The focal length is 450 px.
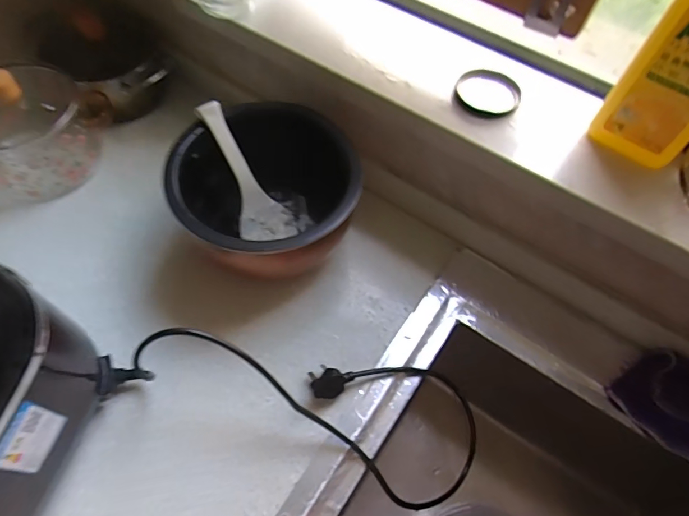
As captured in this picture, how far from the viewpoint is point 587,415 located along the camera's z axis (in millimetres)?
530

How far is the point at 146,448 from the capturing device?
0.451 meters

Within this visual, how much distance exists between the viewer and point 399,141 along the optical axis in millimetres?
548

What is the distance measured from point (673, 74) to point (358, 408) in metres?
0.430

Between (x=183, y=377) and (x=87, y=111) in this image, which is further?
(x=87, y=111)

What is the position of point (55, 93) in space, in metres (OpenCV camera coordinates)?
(-0.409, -0.234, 0.634)

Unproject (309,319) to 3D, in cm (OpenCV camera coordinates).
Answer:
(-4.1, 7.3, 53.0)

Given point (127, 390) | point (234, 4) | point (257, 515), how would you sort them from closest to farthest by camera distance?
1. point (257, 515)
2. point (127, 390)
3. point (234, 4)

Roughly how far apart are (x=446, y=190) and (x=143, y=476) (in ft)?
1.516

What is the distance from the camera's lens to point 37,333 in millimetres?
338

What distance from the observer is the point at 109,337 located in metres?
0.497

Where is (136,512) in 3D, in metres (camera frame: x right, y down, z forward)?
(-0.198, 0.242, 0.425)

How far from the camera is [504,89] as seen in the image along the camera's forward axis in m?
0.484

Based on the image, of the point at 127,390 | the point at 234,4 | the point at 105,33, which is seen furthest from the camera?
the point at 105,33

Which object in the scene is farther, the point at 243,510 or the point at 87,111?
the point at 87,111

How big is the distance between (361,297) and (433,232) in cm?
13.9

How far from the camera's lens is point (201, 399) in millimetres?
475

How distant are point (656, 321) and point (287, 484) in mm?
449

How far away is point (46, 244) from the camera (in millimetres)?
575

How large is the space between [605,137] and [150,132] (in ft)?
1.953

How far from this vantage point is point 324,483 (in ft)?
1.453

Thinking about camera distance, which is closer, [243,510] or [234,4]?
[243,510]

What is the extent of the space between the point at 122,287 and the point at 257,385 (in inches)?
8.48
